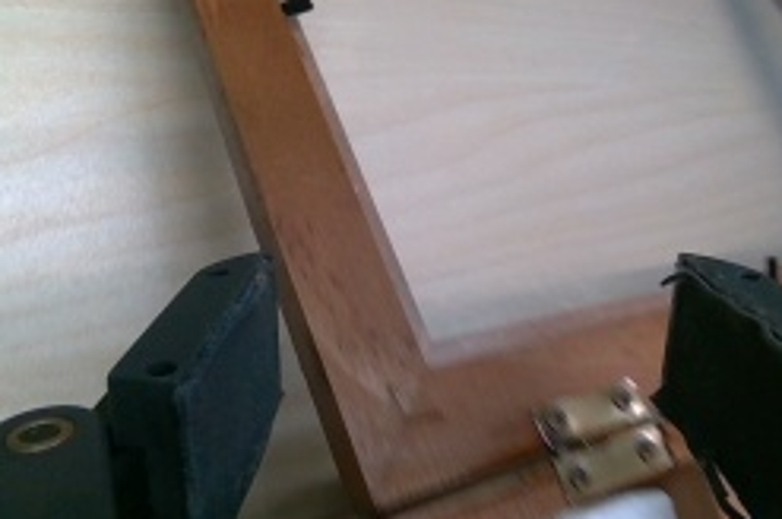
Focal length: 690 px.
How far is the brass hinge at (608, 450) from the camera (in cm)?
10.9
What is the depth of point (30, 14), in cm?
14.5
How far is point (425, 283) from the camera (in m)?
0.169
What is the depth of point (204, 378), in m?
0.072
